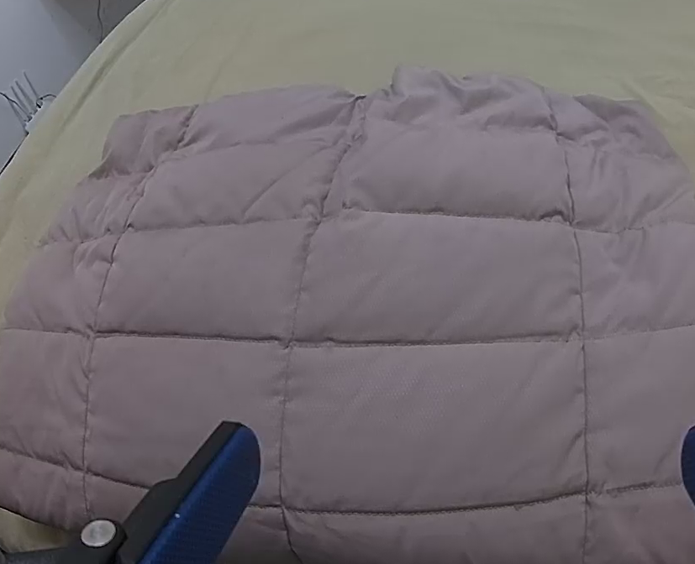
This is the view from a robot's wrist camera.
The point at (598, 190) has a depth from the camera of 11.2 inches.
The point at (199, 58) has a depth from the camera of 25.1 inches.
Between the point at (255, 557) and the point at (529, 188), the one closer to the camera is the point at (255, 557).
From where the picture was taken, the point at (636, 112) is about 13.9 inches away.
